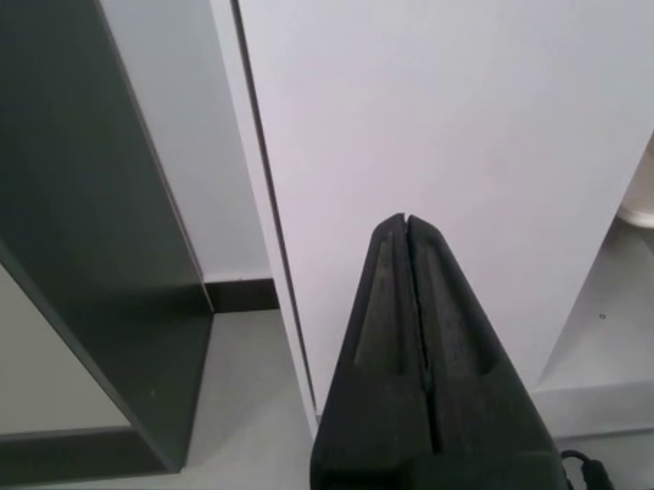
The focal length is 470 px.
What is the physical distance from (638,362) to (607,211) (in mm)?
358

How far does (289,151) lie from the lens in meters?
0.309

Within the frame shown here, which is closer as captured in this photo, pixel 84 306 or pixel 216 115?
pixel 84 306

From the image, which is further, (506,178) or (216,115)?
(216,115)

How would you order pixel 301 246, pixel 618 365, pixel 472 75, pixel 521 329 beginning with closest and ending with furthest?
pixel 472 75, pixel 301 246, pixel 521 329, pixel 618 365

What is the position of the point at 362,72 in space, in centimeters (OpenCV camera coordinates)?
(2.1, -9.9, 27.5)

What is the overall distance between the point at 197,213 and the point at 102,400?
32.3 cm

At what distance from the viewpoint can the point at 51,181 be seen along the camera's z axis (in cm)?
45.9

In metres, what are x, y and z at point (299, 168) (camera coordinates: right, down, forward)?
(-0.018, -0.050, 0.319)

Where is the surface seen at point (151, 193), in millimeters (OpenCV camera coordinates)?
(-238, -70, 674)

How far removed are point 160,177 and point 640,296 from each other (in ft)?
2.391

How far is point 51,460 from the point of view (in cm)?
68.6

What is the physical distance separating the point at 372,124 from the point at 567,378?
48.2 cm

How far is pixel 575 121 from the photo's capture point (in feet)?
0.997

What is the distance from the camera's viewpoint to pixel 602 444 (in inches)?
26.94

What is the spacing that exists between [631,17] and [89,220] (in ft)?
1.654

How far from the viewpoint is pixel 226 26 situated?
0.250 m

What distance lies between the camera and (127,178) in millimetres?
608

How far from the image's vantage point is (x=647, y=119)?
0.304 meters

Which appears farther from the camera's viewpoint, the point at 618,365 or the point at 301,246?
the point at 618,365

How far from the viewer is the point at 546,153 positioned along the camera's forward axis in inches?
12.64

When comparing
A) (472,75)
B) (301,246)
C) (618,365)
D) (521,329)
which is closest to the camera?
(472,75)

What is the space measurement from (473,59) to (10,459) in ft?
2.543
